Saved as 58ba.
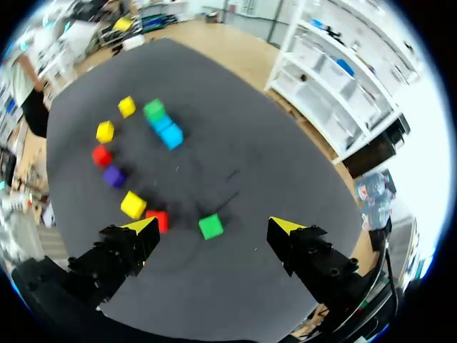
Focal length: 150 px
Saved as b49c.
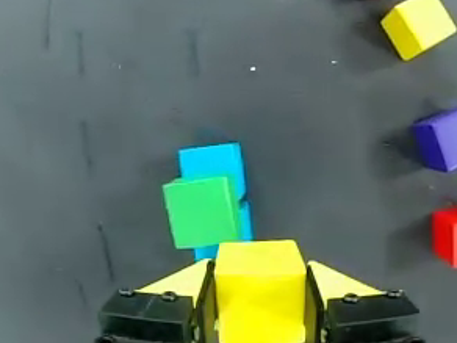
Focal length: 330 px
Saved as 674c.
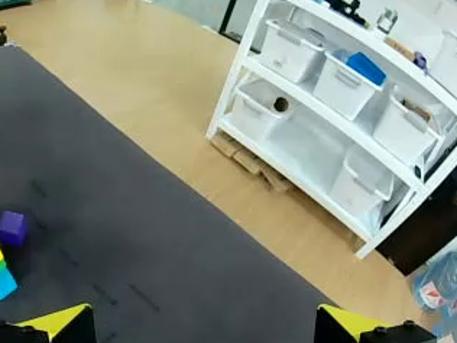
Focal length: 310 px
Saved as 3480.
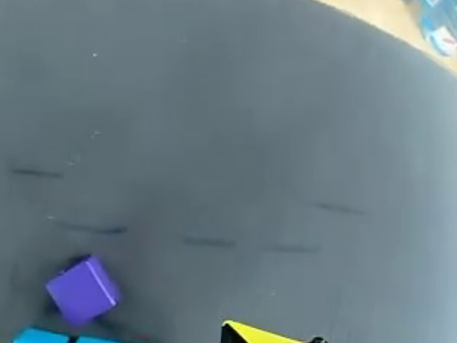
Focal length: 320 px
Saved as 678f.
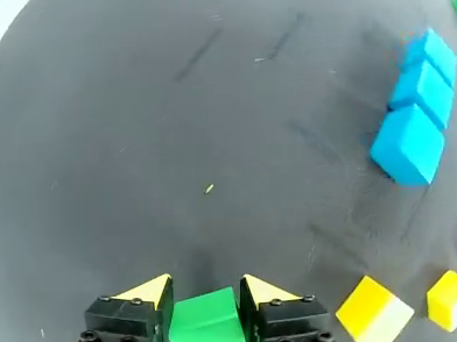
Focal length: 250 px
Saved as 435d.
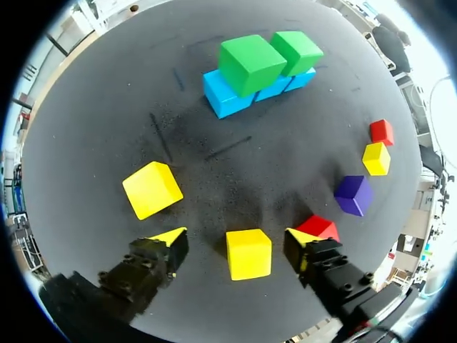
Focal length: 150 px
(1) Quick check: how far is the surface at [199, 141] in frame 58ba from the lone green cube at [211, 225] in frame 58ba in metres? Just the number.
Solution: 0.172
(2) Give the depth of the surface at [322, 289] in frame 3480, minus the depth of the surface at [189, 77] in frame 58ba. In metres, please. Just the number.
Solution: -0.186
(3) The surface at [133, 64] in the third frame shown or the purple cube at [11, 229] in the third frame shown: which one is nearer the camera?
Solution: purple cube at [11, 229] in the third frame shown
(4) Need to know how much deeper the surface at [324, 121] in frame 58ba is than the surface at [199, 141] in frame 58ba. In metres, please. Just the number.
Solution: 0.955
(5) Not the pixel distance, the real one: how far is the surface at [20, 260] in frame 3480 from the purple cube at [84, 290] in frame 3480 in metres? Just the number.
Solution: 0.060
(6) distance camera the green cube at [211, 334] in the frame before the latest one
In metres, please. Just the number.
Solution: 0.085
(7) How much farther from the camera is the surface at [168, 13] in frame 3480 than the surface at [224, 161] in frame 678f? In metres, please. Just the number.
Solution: 0.095
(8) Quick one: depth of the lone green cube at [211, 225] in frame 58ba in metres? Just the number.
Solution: 0.221
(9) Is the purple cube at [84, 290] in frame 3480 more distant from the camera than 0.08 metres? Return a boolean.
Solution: true
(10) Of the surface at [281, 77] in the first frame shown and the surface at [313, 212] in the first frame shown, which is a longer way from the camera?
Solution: surface at [281, 77] in the first frame shown
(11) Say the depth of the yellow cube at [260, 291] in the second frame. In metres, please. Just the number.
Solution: 0.104
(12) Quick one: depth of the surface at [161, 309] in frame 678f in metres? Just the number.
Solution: 0.075
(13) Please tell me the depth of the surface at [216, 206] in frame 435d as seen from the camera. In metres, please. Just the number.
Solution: 0.120
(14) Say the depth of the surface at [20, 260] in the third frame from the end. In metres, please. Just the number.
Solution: 0.166
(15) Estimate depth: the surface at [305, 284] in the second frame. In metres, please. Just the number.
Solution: 0.102
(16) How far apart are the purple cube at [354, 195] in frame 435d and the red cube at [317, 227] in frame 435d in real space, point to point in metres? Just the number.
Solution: 0.047
